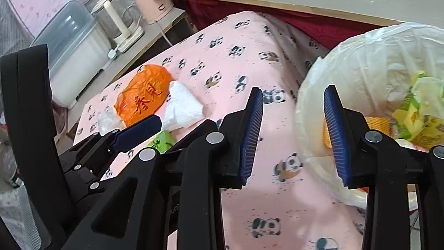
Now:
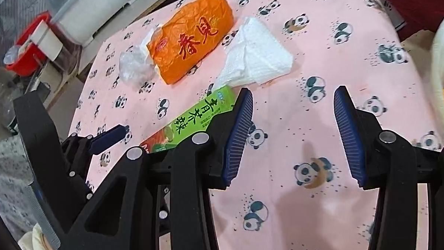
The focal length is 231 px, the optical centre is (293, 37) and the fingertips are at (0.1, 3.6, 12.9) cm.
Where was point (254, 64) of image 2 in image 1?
[179, 114]
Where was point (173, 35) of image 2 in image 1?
[130, 97]
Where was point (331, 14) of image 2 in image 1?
[235, 69]
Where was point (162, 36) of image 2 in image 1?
[123, 98]
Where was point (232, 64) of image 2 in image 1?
[168, 115]
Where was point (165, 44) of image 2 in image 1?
[126, 104]
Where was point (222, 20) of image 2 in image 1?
[164, 83]
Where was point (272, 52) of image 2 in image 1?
[189, 105]
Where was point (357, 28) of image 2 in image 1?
[251, 79]
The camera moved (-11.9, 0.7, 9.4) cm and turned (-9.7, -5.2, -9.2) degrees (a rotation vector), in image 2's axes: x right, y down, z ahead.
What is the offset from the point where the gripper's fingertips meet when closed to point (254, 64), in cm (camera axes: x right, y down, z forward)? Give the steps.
Match in image 1: (179, 114)
Lens distortion: too large to triangulate
Estimated depth ≈ 25.2 cm
Right of the camera = (x - centre x) · depth / focal length = (254 - 293) · 25.2 / 231 = -4.3 cm
Down from the camera = (y - centre y) · depth / focal length = (64 - 37) · 25.2 / 231 = 2.9 cm
From the fingertips = (right, down, depth) - fingertips = (-4.3, 2.9, 25.2) - (0.1, 3.6, 12.9) = (-4.4, -0.7, 12.3) cm
Between the fingers? no
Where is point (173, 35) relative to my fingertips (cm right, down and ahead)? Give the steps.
Match in image 1: (130, 97)
Lens distortion: too large to triangulate
Estimated depth ≈ 29.2 cm
Right of the camera ≈ -16.8 cm
Down from the camera ≈ -0.4 cm
From the fingertips = (right, down, depth) - fingertips = (-16.8, -0.4, 29.2) - (0.1, 3.6, 12.9) = (-16.9, -4.0, 16.3) cm
Between the fingers? no
